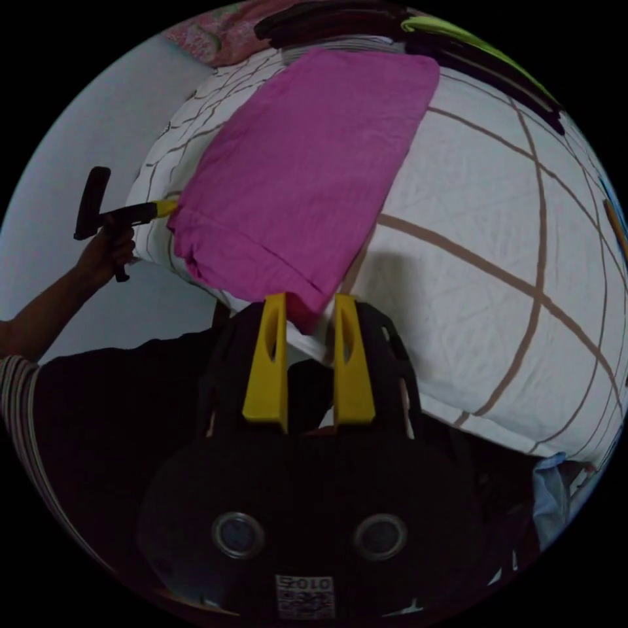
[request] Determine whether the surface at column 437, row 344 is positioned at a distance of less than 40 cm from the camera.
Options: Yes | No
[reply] Yes
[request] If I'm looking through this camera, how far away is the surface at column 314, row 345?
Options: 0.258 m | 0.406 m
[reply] 0.258 m
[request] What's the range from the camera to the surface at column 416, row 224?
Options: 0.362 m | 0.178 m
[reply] 0.178 m
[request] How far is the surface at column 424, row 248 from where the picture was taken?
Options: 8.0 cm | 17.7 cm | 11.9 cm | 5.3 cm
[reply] 17.7 cm
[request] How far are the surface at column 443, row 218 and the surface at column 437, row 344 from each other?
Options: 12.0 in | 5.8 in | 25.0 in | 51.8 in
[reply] 5.8 in
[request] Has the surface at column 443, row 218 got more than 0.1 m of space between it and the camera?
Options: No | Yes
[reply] Yes
